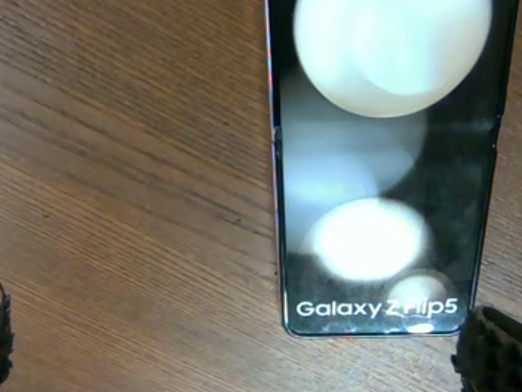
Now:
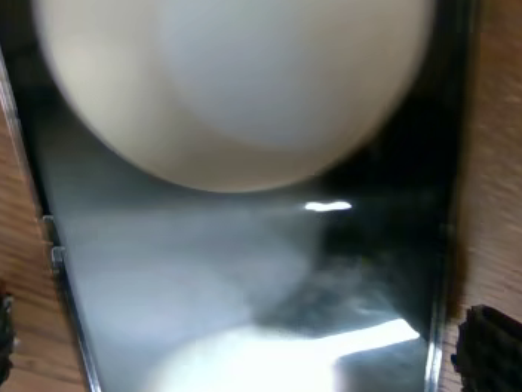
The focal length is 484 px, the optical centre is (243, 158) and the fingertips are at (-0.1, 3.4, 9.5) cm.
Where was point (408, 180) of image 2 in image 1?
[473, 114]
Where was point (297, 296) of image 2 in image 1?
[403, 183]
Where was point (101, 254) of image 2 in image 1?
[301, 146]
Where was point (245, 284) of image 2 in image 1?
[376, 171]
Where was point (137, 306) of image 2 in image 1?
[314, 180]
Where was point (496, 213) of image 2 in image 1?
out of view
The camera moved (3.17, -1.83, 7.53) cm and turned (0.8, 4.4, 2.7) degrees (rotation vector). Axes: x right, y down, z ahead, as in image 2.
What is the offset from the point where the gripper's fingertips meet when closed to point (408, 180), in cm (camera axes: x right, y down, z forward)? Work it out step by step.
Match in image 1: (473, 114)
Lens distortion: small
With the camera's turn undone = (473, 114) rotated by (-0.8, -4.4, -2.7) degrees = (427, 113)
Parallax in y = 113 - 180 = -67 px
Pixels from centre = 113 - 158 = -45 px
Depth = (focal length * move down - pixels from centre * move ahead) / parallax = (484 * (-1.83) - (-45) * 7.53) / (-67) = (-885.72 - (-338.85)) / (-67) = -546.87 / (-67) = 8.2 cm
Right of the camera = (x - centre x) * depth / focal length = (408 - 243) * 8.2 / 484 = 2.8 cm
Down from the camera = (y - centre y) * depth / focal length = (180 - 158) * 8.2 / 484 = 0.4 cm
Offset = (right, down, depth) - fingertips = (2.8, 0.4, 8.2) - (-0.1, 3.4, 9.5) = (2.9, -3.0, -1.3) cm
Between the fingers? no
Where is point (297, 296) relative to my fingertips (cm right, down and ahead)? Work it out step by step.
Match in image 1: (403, 183)
Lens distortion: small
With the camera's turn undone = (403, 183) rotated by (-0.8, -4.4, -2.7) degrees = (364, 183)
Parallax in y = 183 - 296 = -113 px
Pixels from centre = 183 - 158 = 25 px
Depth = (focal length * move down - pixels from centre * move ahead) / parallax = (484 * (-1.83) - 25 * 7.53) / (-113) = (-885.72 - 188.25) / (-113) = -1073.97 / (-113) = 9.5 cm
Right of the camera = (x - centre x) * depth / focal length = (297 - 243) * 9.5 / 484 = 1.1 cm
Down from the camera = (y - centre y) * depth / focal length = (296 - 158) * 9.5 / 484 = 2.7 cm
Offset = (right, down, depth) - fingertips = (1.1, 2.7, 9.5) - (-0.1, 3.4, 9.5) = (1.2, -0.7, 0.0) cm
Between the fingers? yes
